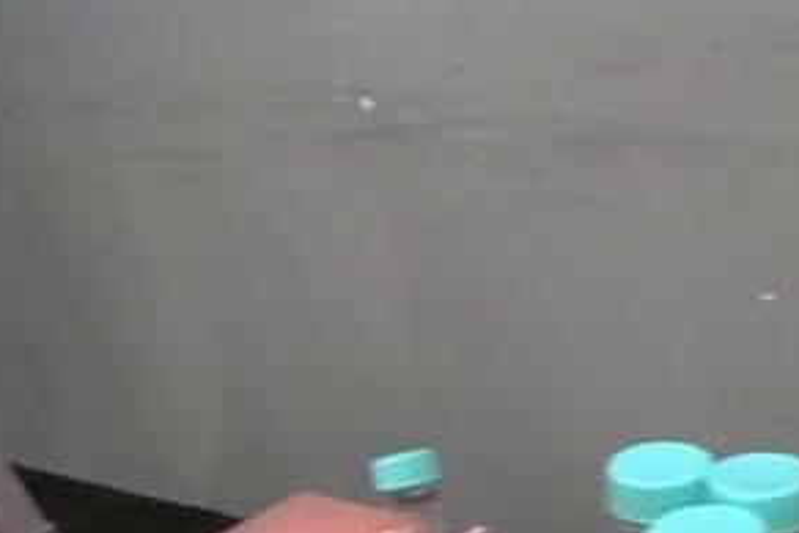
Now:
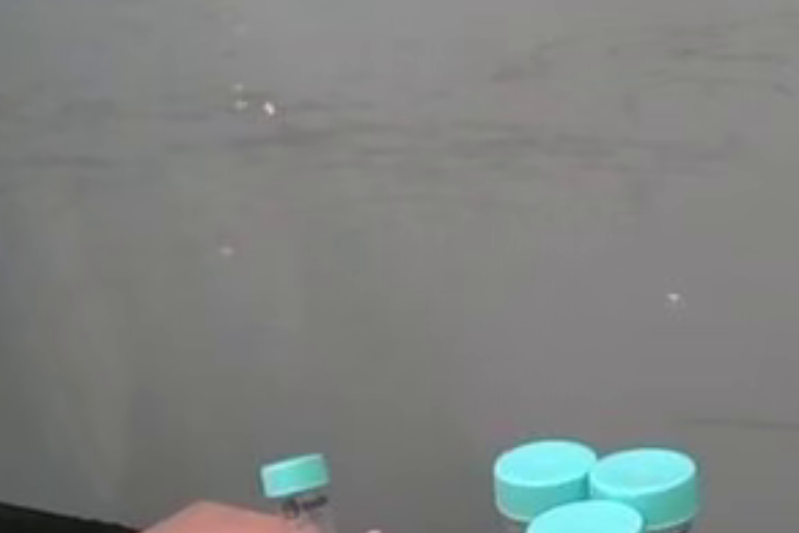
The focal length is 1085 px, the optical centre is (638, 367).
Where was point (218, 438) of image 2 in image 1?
[309, 427]
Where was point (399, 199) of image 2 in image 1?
[494, 193]
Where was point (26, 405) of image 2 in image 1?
[125, 390]
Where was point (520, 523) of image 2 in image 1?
[637, 525]
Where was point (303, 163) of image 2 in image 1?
[400, 157]
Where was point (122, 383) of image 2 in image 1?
[218, 371]
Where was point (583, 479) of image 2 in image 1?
[700, 482]
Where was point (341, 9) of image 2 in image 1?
[441, 4]
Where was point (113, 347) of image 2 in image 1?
[211, 336]
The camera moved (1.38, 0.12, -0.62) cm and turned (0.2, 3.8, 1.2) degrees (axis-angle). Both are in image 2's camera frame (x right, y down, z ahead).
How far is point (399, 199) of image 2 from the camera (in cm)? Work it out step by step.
Same point in image 1: (494, 193)
Lens distortion: small
With the camera's turn undone = (494, 193) rotated by (-0.2, -3.8, -1.2) degrees = (416, 199)
Parallax in x = 416 - 399 = 17 px
Pixels from centre = 416 - 638 = -222 px
Depth = (focal length * move right - pixels from centre * move ahead) / parallax = (1085 * 1.38 - (-222) * (-0.62)) / 17 = (1497.3 - 137.64) / 17 = 1359.66 / 17 = 80.0 cm
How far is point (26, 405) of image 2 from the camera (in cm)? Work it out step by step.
Same point in image 1: (125, 390)
Lens distortion: small
With the camera's turn undone = (125, 390) rotated by (-0.2, -3.8, -1.2) degrees = (35, 407)
Parallax in x = 35 - 26 = 9 px, too small to triangulate
Estimated depth ≈ 110.0 cm
